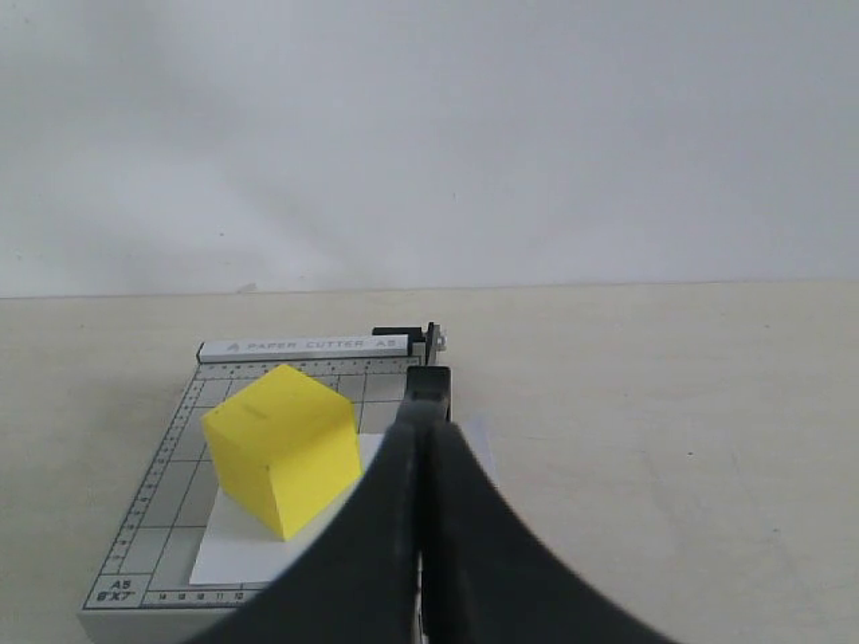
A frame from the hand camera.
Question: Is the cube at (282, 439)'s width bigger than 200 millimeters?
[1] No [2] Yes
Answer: [1] No

